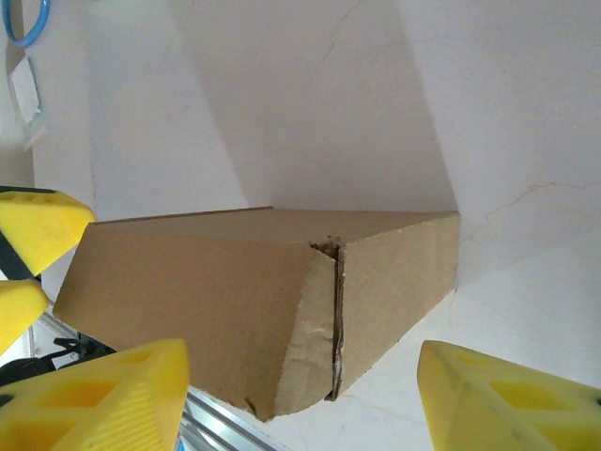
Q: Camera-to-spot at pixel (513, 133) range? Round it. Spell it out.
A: Twenty-one centimetres
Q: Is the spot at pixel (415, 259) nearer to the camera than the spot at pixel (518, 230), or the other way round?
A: The spot at pixel (415, 259)
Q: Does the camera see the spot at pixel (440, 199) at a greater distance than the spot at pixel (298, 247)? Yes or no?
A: Yes
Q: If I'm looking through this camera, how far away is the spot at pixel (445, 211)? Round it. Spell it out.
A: Twenty-three centimetres
